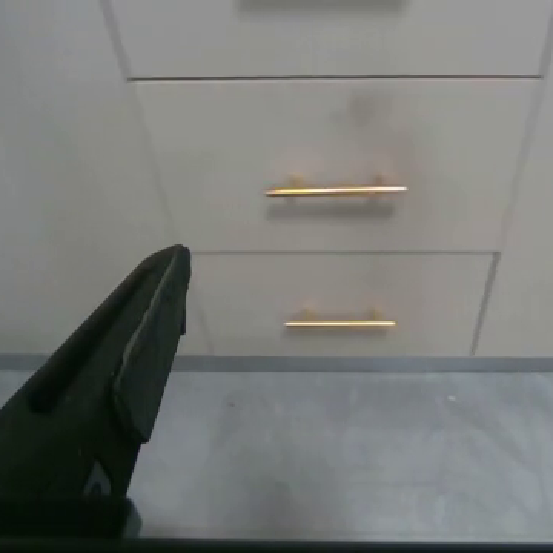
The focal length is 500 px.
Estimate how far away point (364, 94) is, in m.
0.494
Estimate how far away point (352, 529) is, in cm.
71.2
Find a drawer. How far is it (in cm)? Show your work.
Position in the image: (197, 37)
Edge pixels: (120, 39), (544, 39)
Size in the image = 544 − 120 = 424 px
True size ≈ 38.9 cm
Depth = focal length × true size / size in the image = 500 × 38.9 / 424 = 45.9 cm
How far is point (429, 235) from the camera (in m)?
0.618
